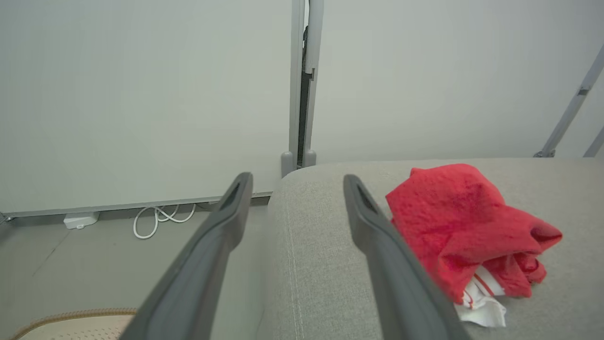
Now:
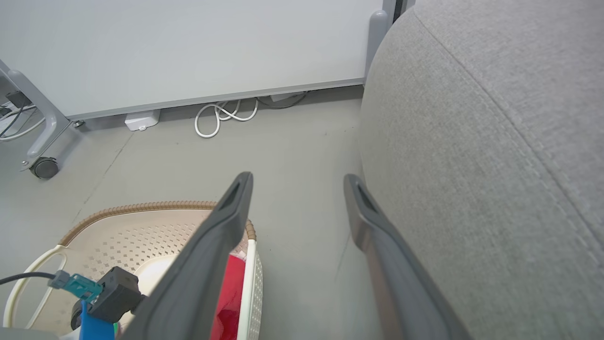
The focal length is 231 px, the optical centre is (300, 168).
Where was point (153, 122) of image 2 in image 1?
[92, 221]
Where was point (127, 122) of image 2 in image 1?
[66, 221]
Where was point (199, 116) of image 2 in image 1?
[138, 216]
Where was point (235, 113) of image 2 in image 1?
[173, 215]
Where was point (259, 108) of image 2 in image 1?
[196, 211]
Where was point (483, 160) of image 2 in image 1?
[279, 290]
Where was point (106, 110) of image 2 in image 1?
[47, 210]
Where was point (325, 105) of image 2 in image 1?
[252, 209]
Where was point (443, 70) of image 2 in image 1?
[280, 233]
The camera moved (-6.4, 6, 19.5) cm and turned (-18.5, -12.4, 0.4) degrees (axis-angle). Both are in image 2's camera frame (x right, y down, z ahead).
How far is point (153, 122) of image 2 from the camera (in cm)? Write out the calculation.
Match in image 1: (92, 221)
Lens distortion: too large to triangulate
Depth: about 73.3 cm
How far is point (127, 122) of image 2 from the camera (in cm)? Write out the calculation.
Match in image 1: (66, 221)
Lens distortion: too large to triangulate
Depth: about 71.3 cm
